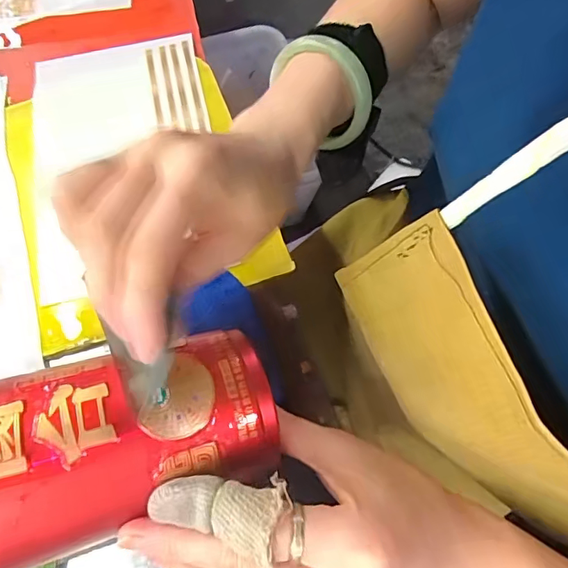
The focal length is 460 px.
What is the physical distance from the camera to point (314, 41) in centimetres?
28.1

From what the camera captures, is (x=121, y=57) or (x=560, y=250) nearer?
(x=560, y=250)

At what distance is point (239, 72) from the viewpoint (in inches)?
42.75

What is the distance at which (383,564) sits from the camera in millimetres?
190

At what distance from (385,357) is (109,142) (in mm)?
377

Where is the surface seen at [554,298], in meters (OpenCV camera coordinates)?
(0.106, 0.004, 0.203)

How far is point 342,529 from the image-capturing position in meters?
0.193

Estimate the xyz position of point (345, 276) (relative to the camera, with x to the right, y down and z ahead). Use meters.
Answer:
(0.032, -0.006, 0.263)

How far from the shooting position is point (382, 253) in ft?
0.755

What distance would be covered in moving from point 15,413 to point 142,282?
8.7 cm

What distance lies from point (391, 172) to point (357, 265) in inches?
12.40

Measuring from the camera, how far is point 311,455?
0.235 m

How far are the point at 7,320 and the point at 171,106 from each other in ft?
0.837

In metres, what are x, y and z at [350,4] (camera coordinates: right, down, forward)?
(0.047, -0.204, 0.325)

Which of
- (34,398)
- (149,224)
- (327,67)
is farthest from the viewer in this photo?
(327,67)

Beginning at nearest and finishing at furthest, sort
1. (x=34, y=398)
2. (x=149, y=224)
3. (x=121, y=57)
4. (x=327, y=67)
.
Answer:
1. (x=149, y=224)
2. (x=34, y=398)
3. (x=327, y=67)
4. (x=121, y=57)

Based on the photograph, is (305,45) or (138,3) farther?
(138,3)

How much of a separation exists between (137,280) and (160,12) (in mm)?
386

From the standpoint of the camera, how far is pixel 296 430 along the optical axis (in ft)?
0.805

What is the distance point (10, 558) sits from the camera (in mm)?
191

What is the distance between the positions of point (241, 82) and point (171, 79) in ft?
2.438

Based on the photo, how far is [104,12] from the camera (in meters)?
0.435

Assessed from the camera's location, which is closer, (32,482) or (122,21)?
(32,482)
